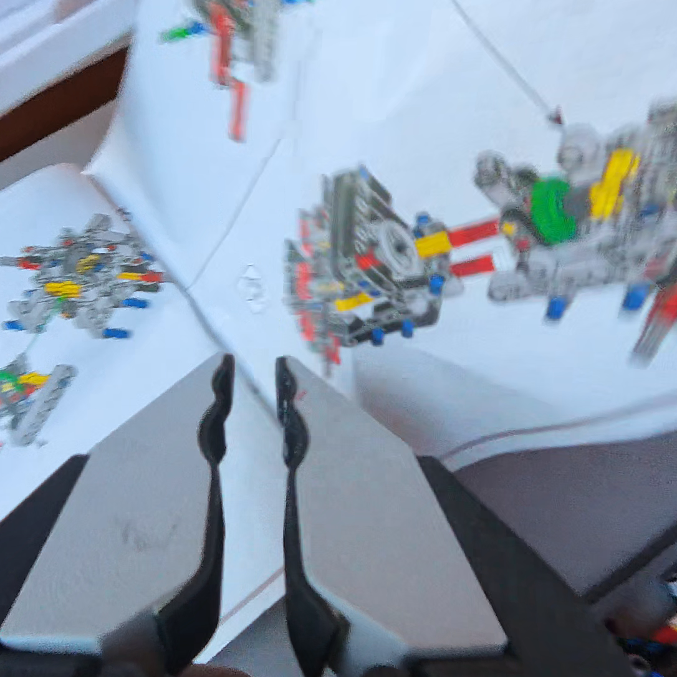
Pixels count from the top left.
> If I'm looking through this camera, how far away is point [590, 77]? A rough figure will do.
The z-distance from the camera to point [590, 77] is 13 centimetres.
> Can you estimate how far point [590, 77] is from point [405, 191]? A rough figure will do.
A string stretched from point [405, 191] to point [590, 77] would measure 5 centimetres.
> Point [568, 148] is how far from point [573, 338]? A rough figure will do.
A straight line from point [573, 338] to point [568, 148] would be 5 centimetres long.
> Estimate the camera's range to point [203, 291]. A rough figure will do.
The camera sees point [203, 291] at a depth of 22 centimetres.
